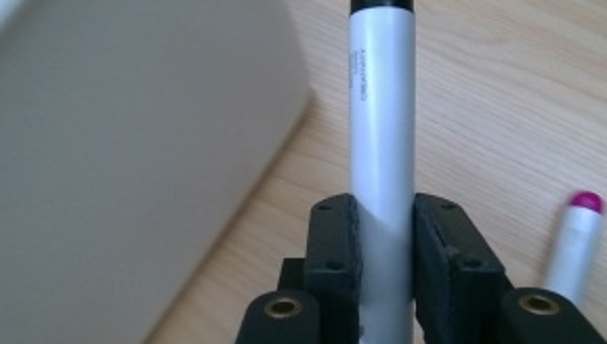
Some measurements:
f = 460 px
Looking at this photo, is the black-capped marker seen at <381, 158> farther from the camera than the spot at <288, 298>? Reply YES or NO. YES
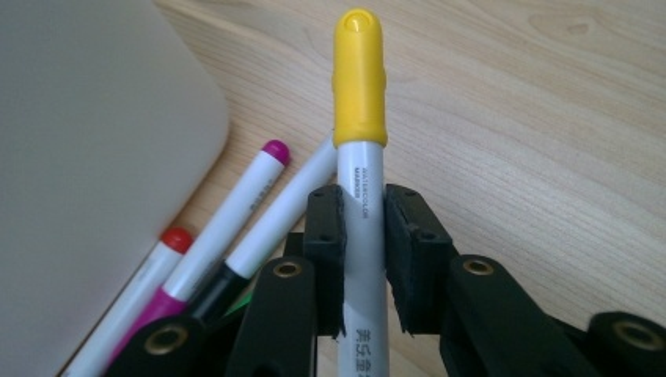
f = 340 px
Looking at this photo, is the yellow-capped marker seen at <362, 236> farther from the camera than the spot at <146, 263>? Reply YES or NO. NO
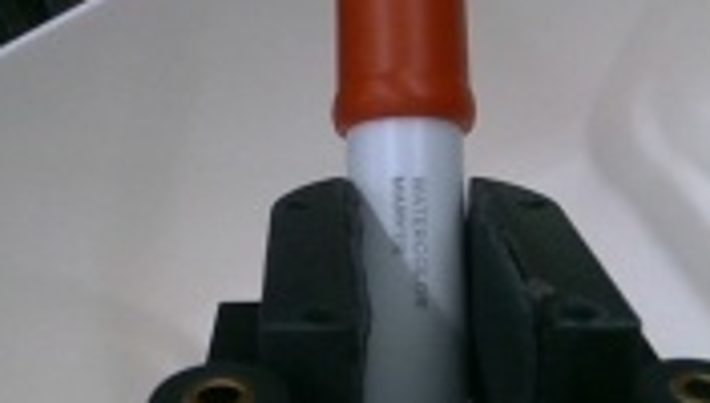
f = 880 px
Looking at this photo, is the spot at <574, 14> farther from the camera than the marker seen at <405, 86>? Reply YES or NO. YES
